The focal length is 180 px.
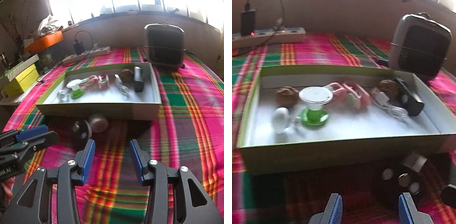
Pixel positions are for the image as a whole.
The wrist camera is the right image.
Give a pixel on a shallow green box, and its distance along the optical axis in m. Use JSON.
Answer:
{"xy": [340, 155], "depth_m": 0.149}

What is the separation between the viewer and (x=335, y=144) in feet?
0.459

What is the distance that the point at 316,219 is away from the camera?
0.084 metres

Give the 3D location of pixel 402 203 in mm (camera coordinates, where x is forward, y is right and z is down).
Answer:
(96, 35, 54)

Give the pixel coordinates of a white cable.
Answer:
(388,106)

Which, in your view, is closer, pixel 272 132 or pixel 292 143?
pixel 292 143

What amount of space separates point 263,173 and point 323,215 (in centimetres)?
7.9

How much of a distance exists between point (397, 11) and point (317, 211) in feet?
2.194

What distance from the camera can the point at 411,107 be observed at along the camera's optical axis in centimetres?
24.3

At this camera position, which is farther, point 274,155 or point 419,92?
point 419,92

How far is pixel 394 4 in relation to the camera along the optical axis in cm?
56.0

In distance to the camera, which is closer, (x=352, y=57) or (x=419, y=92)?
(x=419, y=92)

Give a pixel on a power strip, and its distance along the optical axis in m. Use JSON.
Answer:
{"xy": [257, 37], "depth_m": 0.395}

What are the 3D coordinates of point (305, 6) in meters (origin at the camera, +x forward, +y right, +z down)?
(0.518, -0.132, -0.346)

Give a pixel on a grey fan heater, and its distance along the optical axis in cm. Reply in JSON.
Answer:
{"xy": [419, 45], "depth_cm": 32.5}

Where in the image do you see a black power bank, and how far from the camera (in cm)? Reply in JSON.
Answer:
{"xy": [410, 98], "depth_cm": 24.4}

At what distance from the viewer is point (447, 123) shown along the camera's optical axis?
0.725 feet

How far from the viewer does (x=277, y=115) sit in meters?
0.170

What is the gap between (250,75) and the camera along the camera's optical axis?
276 mm

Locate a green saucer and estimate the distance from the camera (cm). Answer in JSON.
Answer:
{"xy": [314, 114], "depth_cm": 20.0}

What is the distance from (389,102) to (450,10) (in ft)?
2.125

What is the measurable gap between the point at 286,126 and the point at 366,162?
0.093m

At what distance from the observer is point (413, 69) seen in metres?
0.354
